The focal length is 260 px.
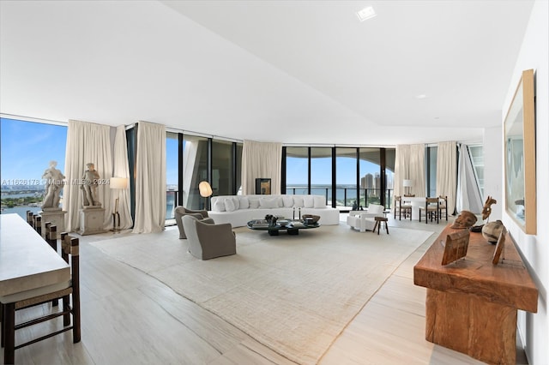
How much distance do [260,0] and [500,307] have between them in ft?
8.46

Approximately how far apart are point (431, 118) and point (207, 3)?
191 inches

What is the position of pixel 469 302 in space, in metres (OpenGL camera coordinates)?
(1.38, -0.85, -1.83)

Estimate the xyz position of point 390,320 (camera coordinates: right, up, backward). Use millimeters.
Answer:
(1088, -1297, -2424)

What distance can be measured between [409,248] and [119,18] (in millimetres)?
5596

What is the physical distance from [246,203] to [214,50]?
558cm

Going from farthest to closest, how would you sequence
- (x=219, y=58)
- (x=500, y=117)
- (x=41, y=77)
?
(x=500, y=117) → (x=41, y=77) → (x=219, y=58)

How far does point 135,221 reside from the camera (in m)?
6.45

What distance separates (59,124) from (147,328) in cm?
649

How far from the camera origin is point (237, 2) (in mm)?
1727

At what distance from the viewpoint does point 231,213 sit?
7.10 meters

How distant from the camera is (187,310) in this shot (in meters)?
2.62

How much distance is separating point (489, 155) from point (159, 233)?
7731 mm

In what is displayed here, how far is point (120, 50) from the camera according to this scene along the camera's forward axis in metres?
2.85

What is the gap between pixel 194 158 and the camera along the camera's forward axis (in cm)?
814

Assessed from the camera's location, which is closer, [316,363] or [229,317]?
[316,363]

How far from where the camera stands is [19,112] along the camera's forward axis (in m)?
5.46

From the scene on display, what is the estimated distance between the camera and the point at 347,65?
2727 millimetres

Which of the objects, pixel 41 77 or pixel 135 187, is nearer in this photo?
pixel 41 77

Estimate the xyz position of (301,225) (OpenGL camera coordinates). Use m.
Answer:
(0.63, -1.01, -6.05)

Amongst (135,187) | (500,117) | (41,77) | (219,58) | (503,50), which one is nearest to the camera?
(503,50)

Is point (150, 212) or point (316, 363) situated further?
point (150, 212)

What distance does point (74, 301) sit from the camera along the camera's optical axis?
208 centimetres
